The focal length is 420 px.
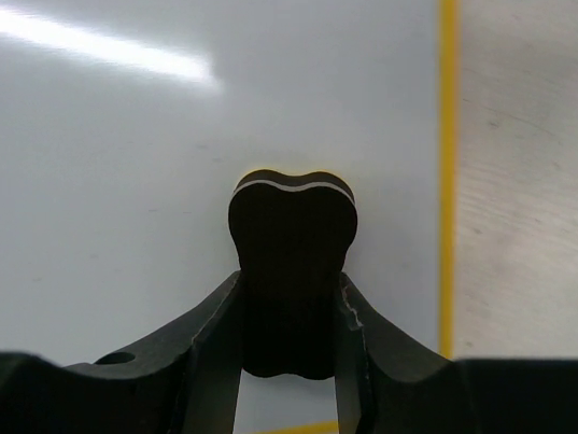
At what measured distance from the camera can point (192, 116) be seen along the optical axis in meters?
0.220

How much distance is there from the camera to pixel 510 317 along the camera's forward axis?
0.177m

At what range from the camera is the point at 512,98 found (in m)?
0.184

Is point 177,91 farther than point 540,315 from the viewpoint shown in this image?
Yes

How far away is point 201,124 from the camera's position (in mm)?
220

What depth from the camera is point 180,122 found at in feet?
0.726

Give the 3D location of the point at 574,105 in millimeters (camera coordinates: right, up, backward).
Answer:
(122, 48, -176)

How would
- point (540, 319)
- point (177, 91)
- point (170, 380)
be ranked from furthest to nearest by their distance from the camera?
1. point (177, 91)
2. point (540, 319)
3. point (170, 380)

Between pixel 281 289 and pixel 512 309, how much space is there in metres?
0.109

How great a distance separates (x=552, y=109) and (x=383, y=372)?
166mm

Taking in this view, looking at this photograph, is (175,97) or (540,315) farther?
(175,97)

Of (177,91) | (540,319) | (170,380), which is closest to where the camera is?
(170,380)

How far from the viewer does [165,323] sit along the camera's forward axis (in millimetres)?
229

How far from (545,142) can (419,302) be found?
89 mm

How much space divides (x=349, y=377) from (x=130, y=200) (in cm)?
18.5

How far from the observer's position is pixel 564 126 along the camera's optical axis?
176 millimetres

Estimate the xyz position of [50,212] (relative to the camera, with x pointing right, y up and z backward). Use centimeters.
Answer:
(-13.9, 0.2, -25.1)

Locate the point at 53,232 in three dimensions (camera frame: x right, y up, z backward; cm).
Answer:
(-13.9, -0.9, -25.3)

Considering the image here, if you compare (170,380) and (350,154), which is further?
(350,154)

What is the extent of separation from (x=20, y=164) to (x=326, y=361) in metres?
0.208

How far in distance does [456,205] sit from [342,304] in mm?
100

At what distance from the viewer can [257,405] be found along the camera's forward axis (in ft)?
0.689

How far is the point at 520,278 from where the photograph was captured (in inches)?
6.96
